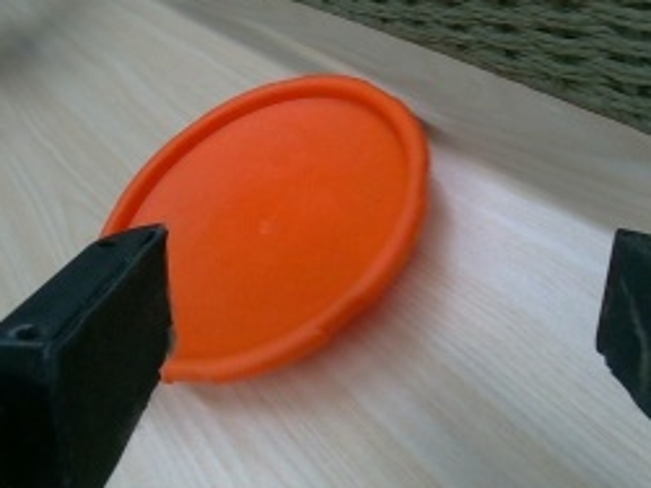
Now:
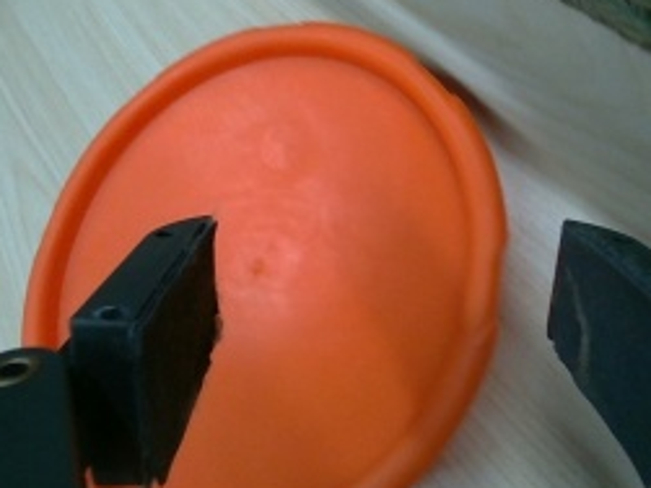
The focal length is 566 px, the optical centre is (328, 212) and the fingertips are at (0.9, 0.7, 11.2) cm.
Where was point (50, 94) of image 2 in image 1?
[95, 150]
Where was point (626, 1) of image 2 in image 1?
[493, 47]
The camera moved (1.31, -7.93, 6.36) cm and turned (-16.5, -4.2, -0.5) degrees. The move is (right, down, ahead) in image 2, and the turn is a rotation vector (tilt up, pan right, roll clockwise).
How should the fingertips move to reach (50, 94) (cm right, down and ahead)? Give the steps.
Match in image 1: (95, 150)
Lens distortion: small
With the camera's turn undone = (95, 150) rotated by (16.5, 4.2, 0.5) degrees = (128, -23)
Shift in y = -23 − 94 = -117 px
Pixels from centre = -23 − 212 = -235 px
Depth = (focal length × move down − pixels from centre × move ahead) ÷ shift = (566 × (-7.93) − (-235) × 6.36) ÷ (-117) = (-4488.38 − (-1494.6)) ÷ (-117) = -2993.78 ÷ (-117) = 25.6 cm
Right of the camera = (x − centre x) × depth ÷ focal length = (50 − 328) × 25.6 ÷ 566 = -12.6 cm
Down from the camera = (y − centre y) × depth ÷ focal length = (94 − 212) × 25.6 ÷ 566 = -5.3 cm
Offset = (right, down, depth) − fingertips = (-12.6, -5.3, 25.6) − (0.9, 0.7, 11.2) = (-13.5, -6.0, 14.4) cm
If I closed now, would that point be between the fingertips? no
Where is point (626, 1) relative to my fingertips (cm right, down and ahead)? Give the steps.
Match in image 1: (493, 47)
Lens distortion: small
With the camera's turn undone = (493, 47) rotated by (16.5, 4.2, 0.5) degrees = (569, -158)
Shift in y = -158 − 1 = -159 px
Pixels from centre = -158 − 212 = -370 px
Depth = (focal length × move down − pixels from centre × move ahead) ÷ shift = (566 × (-7.93) − (-370) × 6.36) ÷ (-159) = (-4488.38 − (-2353.2)) ÷ (-159) = -2135.18 ÷ (-159) = 13.4 cm
Right of the camera = (x − centre x) × depth ÷ focal length = (626 − 328) × 13.4 ÷ 566 = 7.1 cm
Down from the camera = (y − centre y) × depth ÷ focal length = (1 − 212) × 13.4 ÷ 566 = -5.0 cm
Offset = (right, down, depth) − fingertips = (7.1, -5.0, 13.4) − (0.9, 0.7, 11.2) = (6.2, -5.7, 2.2) cm
If I closed now, would that point be between the fingertips? no
